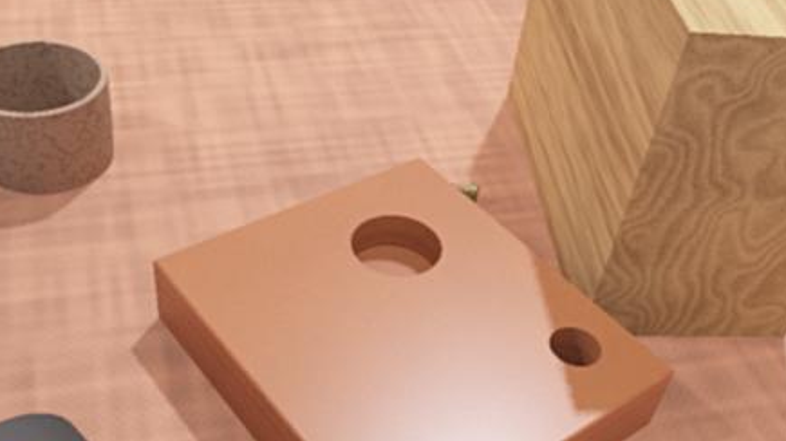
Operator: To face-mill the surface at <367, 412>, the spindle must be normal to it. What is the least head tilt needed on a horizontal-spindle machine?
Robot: 90 deg
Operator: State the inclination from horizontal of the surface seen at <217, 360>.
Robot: 90 deg
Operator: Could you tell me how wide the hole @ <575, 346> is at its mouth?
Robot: 0.012 m
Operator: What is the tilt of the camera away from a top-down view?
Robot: 50 deg
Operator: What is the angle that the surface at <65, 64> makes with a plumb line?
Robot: 1 deg
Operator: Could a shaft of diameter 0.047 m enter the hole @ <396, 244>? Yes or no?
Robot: No
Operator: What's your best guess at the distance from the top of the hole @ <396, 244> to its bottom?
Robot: 0.010 m
